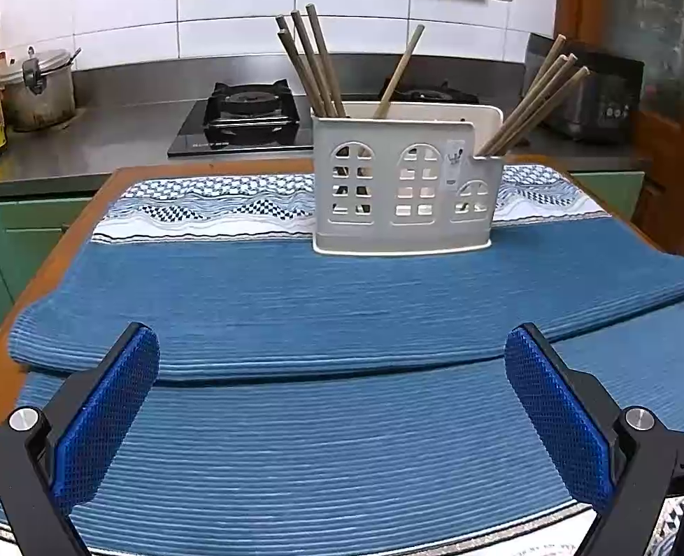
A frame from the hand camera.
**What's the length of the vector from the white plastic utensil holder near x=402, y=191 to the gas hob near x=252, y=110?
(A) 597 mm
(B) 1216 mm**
A

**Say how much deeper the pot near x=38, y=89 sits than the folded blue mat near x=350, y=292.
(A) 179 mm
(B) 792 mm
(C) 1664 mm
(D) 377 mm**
D

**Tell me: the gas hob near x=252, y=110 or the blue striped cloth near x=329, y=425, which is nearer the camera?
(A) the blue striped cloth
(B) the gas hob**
A

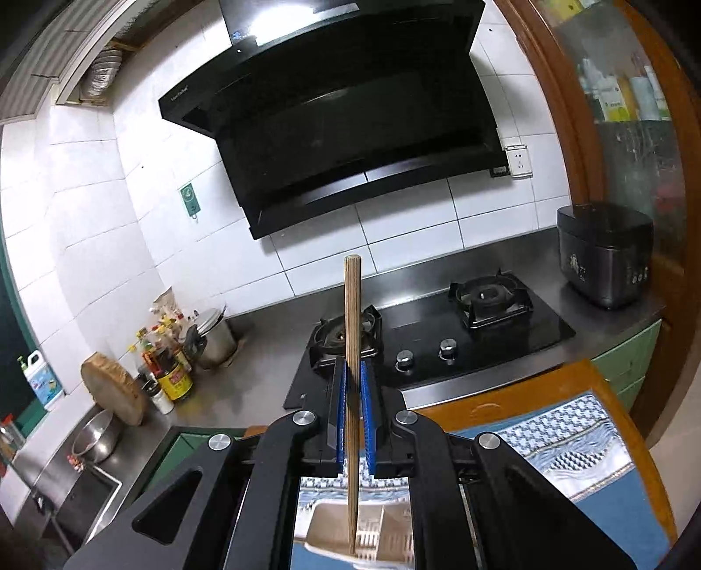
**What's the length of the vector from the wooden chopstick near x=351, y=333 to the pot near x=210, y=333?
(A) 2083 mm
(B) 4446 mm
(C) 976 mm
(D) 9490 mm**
C

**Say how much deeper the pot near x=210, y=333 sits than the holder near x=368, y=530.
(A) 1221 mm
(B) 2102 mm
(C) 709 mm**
C

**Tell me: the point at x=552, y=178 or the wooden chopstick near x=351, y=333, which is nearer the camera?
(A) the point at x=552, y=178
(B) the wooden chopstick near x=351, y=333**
B

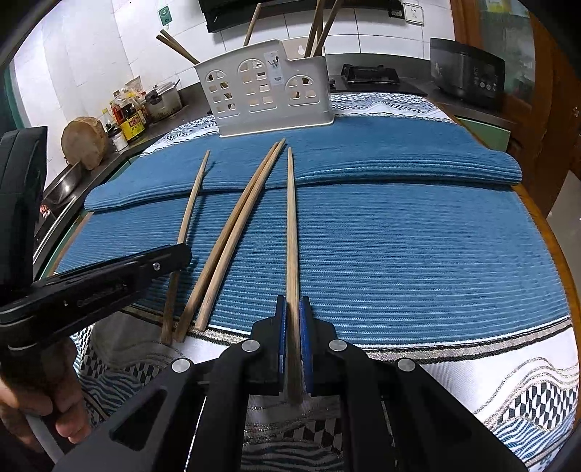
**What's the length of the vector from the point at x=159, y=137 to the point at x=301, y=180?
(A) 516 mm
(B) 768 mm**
B

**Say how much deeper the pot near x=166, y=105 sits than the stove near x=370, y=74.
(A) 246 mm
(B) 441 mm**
A

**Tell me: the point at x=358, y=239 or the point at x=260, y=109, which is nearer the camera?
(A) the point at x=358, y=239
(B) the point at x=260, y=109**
A

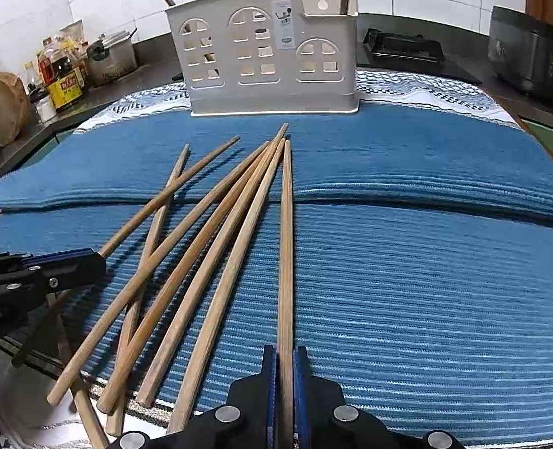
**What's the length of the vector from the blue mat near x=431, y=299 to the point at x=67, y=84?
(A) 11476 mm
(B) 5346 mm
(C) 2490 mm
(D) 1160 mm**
D

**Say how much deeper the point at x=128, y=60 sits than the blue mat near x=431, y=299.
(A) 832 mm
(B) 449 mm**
A

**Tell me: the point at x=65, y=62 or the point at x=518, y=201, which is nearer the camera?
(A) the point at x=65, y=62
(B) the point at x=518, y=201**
B

